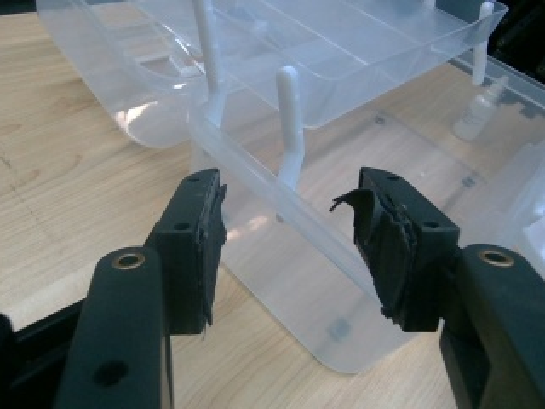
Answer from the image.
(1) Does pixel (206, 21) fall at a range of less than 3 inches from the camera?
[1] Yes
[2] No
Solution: [2]
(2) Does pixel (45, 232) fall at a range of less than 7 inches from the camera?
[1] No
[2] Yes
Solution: [1]
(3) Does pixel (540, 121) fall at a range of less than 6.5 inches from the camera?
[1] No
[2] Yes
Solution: [1]
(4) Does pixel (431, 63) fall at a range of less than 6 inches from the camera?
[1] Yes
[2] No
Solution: [2]
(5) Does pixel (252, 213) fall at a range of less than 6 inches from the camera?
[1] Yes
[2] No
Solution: [2]
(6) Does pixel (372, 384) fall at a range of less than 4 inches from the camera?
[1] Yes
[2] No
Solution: [2]
